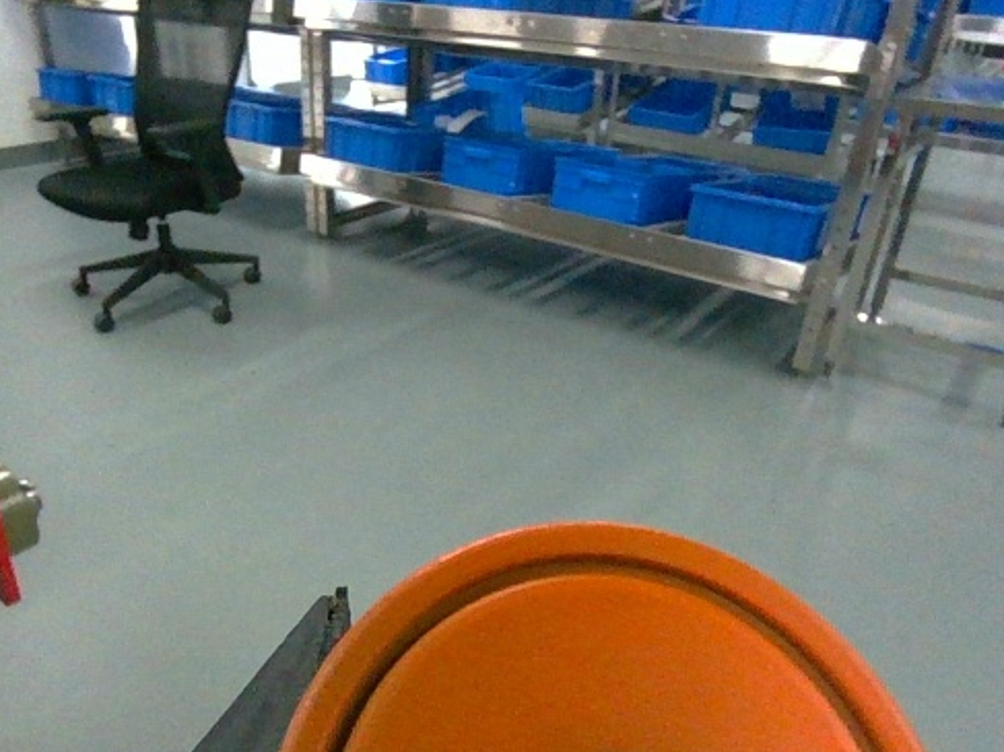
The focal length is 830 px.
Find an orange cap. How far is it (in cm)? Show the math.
Pixel: (613, 744)
Edge pixels: (293, 714), (904, 714)
Size in the image = 904 − 293 = 611 px
Actual size ≈ 5.0 cm
Depth = focal length × actual size / size in the image = 830 × 5.0 / 611 = 6.8 cm
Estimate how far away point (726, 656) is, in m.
0.070
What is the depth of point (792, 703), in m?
0.069
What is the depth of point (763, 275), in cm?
228.2
